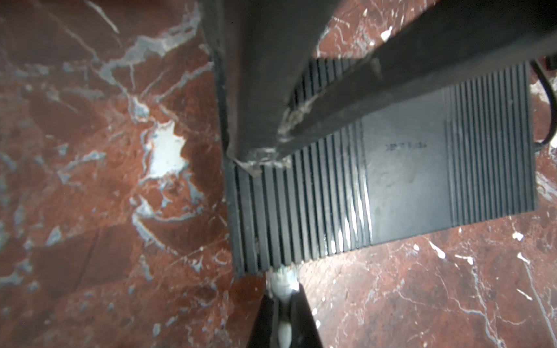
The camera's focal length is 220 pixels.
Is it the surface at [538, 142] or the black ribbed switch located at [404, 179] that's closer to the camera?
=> the black ribbed switch located at [404, 179]
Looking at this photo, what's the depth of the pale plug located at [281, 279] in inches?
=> roughly 3.3 in
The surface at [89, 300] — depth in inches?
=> roughly 3.3 in
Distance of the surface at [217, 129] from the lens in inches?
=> roughly 3.7 in
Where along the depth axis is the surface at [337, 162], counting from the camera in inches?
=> roughly 3.1 in
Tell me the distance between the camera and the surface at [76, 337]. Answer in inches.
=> roughly 3.3 in
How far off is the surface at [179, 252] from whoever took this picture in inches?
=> roughly 3.6 in
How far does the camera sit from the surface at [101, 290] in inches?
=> roughly 3.4 in
